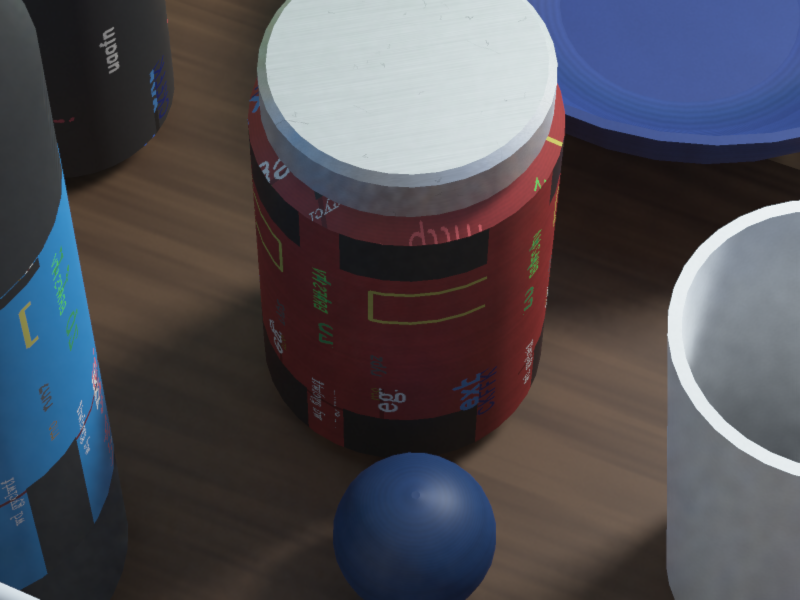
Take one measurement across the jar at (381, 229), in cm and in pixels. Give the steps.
Actual size ≈ 7.0 cm
Edge pixels: (256, 229), (553, 229)
Size in the image = 553 - 256 = 297 px
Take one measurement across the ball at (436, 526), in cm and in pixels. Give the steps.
Actual size ≈ 3.9 cm
Edge pixels: (333, 526), (495, 526)
Size in the image = 495 - 333 = 162 px
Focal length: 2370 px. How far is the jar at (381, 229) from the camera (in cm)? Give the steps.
Depth = focal length * actual size / size in the image = 2370 * 7.0 / 297 = 55.9 cm
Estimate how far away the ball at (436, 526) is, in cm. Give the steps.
Depth = focal length * actual size / size in the image = 2370 * 3.9 / 162 = 57.1 cm
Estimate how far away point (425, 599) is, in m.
0.562
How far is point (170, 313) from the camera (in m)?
0.635
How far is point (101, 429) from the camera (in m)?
0.541
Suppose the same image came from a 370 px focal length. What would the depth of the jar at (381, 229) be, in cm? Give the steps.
Depth = focal length * actual size / size in the image = 370 * 7.0 / 297 = 8.7 cm
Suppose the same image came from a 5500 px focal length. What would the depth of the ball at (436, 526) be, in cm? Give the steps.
Depth = focal length * actual size / size in the image = 5500 * 3.9 / 162 = 132.4 cm
